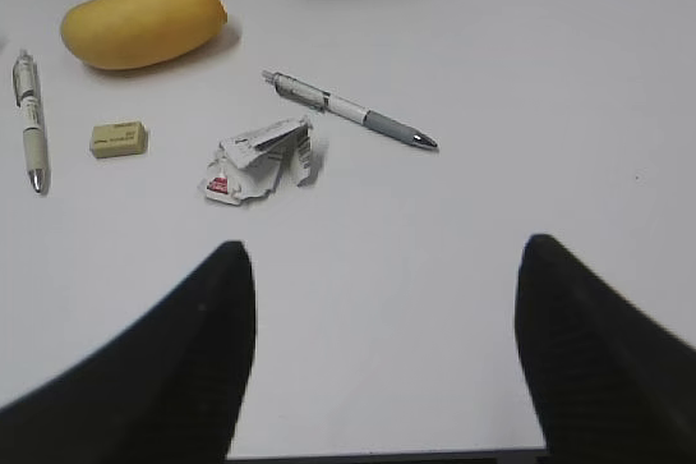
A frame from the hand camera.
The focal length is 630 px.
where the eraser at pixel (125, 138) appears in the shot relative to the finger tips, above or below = above
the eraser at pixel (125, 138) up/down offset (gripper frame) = 94mm down
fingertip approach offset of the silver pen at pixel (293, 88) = 335mm
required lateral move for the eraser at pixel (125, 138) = left
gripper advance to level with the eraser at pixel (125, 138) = 299mm
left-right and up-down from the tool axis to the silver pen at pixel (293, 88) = 62mm left / 71mm down
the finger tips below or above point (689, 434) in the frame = above
